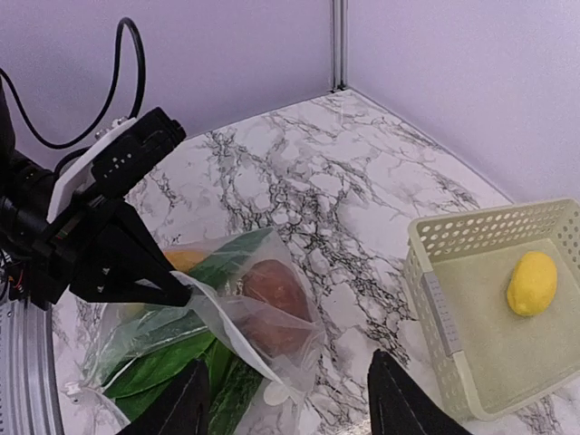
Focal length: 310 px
**Question:** Suppose the lemon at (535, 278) stays put and the gripper edges left from the camera's view. Does the gap between them shrink?
A: no
B: yes
**Answer:** A

**Question:** To reach the lemon from the image centre, should the gripper move away from or towards the image's left edge?
A: towards
B: away from
**Answer:** B

